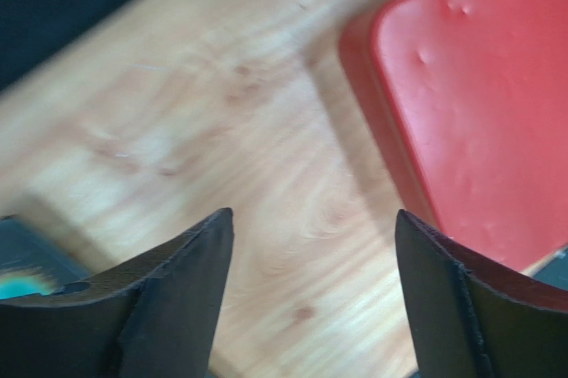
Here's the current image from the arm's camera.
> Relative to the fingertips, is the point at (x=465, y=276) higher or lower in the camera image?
Lower
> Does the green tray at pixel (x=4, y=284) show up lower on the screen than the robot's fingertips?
Yes
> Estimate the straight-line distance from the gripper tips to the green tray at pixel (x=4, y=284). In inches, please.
Roughly 7.2 in
